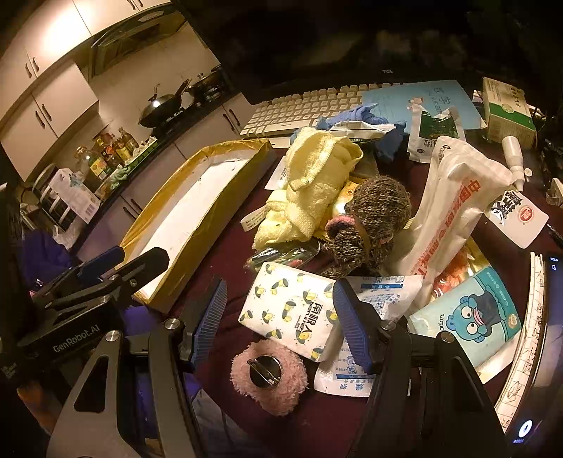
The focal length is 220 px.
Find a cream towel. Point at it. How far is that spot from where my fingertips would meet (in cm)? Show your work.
Where the fingertips would meet: pixel (281, 292), depth ≈ 12.9 cm
Cream towel: pixel (321, 159), depth ≈ 16.1 cm
Forward = object depth − fingertip depth = 16.1 − 12.9 = 3.2 cm
Right of the fingertips ≈ 3.2 cm
Down from the fingertips ≈ -9.3 cm
Straight-line distance = √(forward² + right² + down²) = √(3.2² + 3.2² + (-9.3)²) = 10.3 cm
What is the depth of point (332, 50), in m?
0.25
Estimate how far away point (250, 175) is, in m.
0.27
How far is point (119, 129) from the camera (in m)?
0.92
